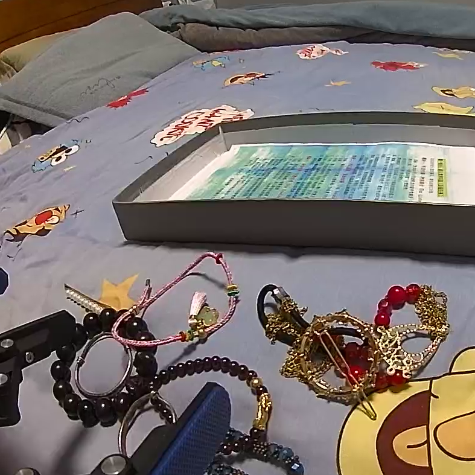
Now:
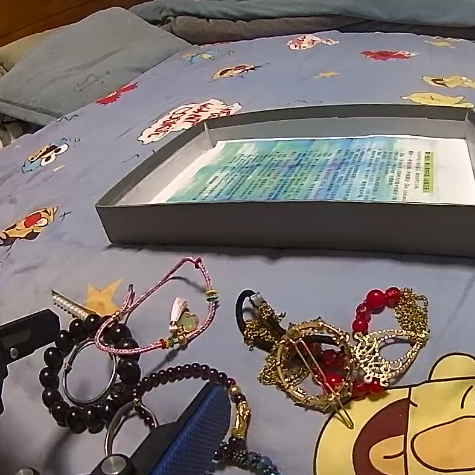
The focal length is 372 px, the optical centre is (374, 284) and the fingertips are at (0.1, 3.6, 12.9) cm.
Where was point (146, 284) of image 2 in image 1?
[164, 279]
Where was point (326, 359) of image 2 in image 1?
[348, 351]
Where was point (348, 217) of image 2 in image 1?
[368, 215]
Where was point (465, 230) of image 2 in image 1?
out of view
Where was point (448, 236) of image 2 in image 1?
[465, 235]
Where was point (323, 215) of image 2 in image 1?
[343, 213]
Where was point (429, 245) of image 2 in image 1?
[447, 245]
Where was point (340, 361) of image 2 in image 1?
[363, 353]
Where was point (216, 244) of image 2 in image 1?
[235, 242]
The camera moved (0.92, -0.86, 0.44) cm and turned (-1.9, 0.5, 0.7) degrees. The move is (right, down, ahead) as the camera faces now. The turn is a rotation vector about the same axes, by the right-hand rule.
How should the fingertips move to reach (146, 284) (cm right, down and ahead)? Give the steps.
Match in image 1: (164, 279)
Lens distortion: noticeable, but triangulation still works here
With the camera's turn undone = (164, 279) rotated by (1.9, -0.5, -0.7) degrees = (159, 269)
Parallax in y = 269 − 284 = -15 px
Pixels from centre = 269 − 284 = -15 px
Depth = (focal length × move down − pixels from centre × move ahead) / parallax = (372 × (-0.86) − (-15) × 0.44) / (-15) = (-319.92 − (-6.6)) / (-15) = -313.32 / (-15) = 20.9 cm
Right of the camera ≈ -14.8 cm
Down from the camera ≈ 0.0 cm
From the fingertips = (right, down, depth) − fingertips = (-14.8, 0.0, 20.9) − (0.1, 3.6, 12.9) = (-14.9, -3.6, 8.0) cm
Between the fingers? no
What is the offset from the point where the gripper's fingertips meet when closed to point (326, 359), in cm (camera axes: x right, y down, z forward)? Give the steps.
Match in image 1: (348, 351)
Lens distortion: small
With the camera's turn undone = (348, 351) rotated by (1.9, -0.5, -0.7) degrees = (346, 339)
Parallax in x = 346 − 326 = 20 px
Pixels from centre = 346 − 374 = -28 px
Depth = (focal length × move right − pixels from centre × move ahead) / parallax = (372 × 0.92 − (-28) × 0.44) / 20 = (342.24 − (-12.32)) / 20 = 354.56 / 20 = 17.7 cm
Right of the camera = (x − centre x) × depth / focal length = (326 − 374) × 17.7 / 372 = -2.3 cm
Down from the camera = (y − centre y) × depth / focal length = (359 − 284) × 17.7 / 372 = 3.6 cm
From the fingertips = (right, down, depth) − fingertips = (-2.3, 3.6, 17.7) − (0.1, 3.6, 12.9) = (-2.4, 0.0, 4.8) cm
Between the fingers? no
